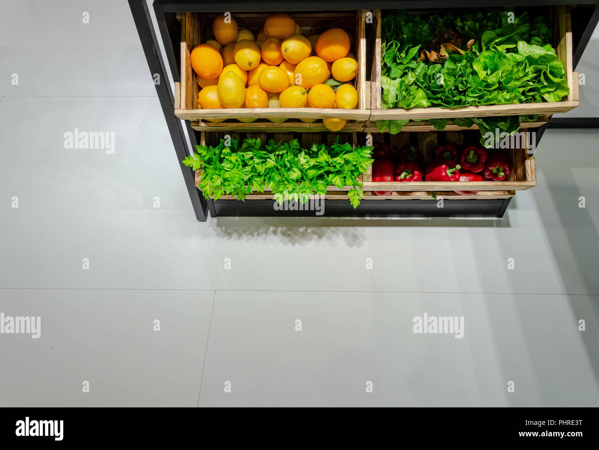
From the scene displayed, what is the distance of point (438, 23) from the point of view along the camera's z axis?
207cm

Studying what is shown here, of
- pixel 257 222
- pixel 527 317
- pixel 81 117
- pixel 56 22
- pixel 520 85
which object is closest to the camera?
pixel 520 85

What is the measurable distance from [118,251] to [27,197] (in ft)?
2.80

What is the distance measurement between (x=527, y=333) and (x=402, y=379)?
29.3 inches

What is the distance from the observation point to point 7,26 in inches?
162

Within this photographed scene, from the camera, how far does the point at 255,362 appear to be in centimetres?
226

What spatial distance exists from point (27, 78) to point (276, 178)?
2773mm

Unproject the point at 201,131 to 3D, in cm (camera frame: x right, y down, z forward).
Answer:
(-52, -50, 230)

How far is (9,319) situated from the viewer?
244 centimetres

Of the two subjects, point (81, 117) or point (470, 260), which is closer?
point (470, 260)

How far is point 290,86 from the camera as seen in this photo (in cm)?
202

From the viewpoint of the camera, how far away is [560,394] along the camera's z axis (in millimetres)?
2134

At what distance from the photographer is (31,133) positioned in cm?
330

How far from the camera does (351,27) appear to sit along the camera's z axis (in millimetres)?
2180

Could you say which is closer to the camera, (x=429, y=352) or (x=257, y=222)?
(x=429, y=352)

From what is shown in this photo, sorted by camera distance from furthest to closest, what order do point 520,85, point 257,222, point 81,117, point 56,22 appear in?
1. point 56,22
2. point 81,117
3. point 257,222
4. point 520,85

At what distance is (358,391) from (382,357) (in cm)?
22

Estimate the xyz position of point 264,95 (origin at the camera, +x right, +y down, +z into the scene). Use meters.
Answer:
(-0.16, -0.61, 2.04)

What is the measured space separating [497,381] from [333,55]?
1.79 metres

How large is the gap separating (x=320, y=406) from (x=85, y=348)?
1.28 metres

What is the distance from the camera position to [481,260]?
260 cm

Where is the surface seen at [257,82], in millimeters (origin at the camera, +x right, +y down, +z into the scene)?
(-199, -679, 2062)

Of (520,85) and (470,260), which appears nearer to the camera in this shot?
(520,85)
